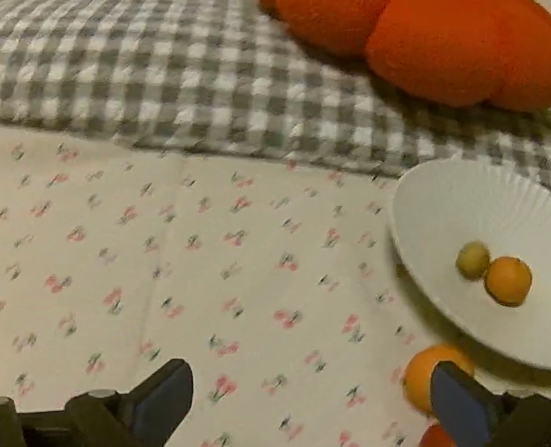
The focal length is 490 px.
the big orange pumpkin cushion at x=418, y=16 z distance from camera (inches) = 15.3
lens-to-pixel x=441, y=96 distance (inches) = 16.3
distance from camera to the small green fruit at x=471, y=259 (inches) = 13.6
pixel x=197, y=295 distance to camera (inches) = 12.4
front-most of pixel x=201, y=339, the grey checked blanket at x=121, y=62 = pixel x=201, y=339
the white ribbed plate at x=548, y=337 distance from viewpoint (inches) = 12.1
